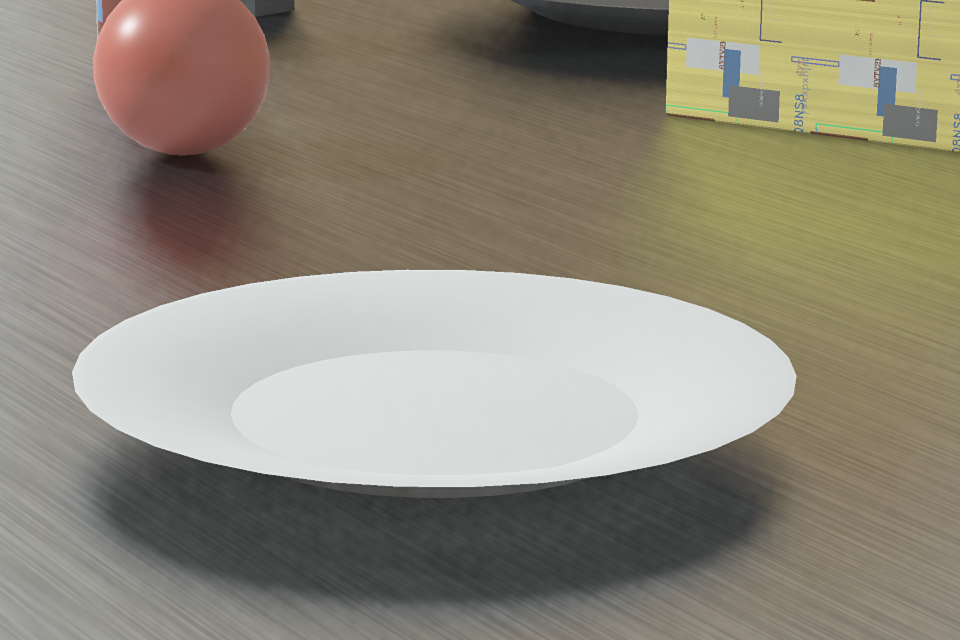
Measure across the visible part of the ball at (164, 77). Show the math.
True size ~ 6.5 cm
Edge pixels: (94, 77), (269, 77)
Size in pixels = 269 - 94 = 175 px
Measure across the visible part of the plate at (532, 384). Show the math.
True size ~ 18.7 cm
Edge pixels: (74, 384), (794, 384)
Size in pixels = 794 - 74 = 720 px
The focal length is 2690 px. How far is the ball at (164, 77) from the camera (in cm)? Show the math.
Distance from the camera = focal length * true size / size in pixels = 2690 * 6.5 / 175 = 99.9 cm
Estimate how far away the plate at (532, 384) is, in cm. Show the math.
Distance from the camera = focal length * true size / size in pixels = 2690 * 18.7 / 720 = 69.9 cm
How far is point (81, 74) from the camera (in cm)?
117.4
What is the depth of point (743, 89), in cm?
108.3
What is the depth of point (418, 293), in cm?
79.3
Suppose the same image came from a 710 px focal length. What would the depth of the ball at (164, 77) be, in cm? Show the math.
Distance from the camera = focal length * true size / size in pixels = 710 * 6.5 / 175 = 26.4 cm
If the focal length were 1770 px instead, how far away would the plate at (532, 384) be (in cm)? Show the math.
Distance from the camera = focal length * true size / size in pixels = 1770 * 18.7 / 720 = 46.0 cm
